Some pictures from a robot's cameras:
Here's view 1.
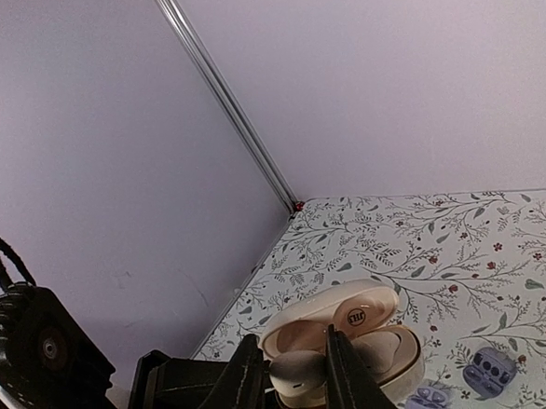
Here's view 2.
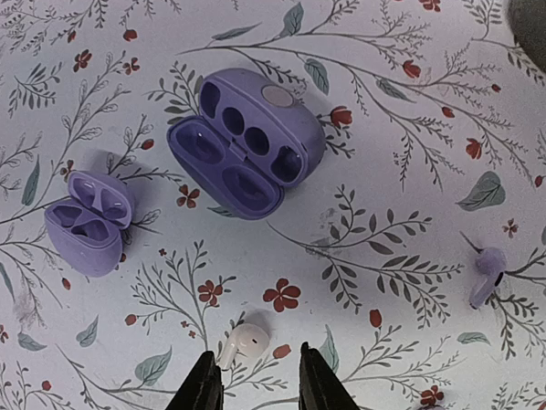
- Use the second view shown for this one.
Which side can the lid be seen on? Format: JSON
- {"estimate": "left"}
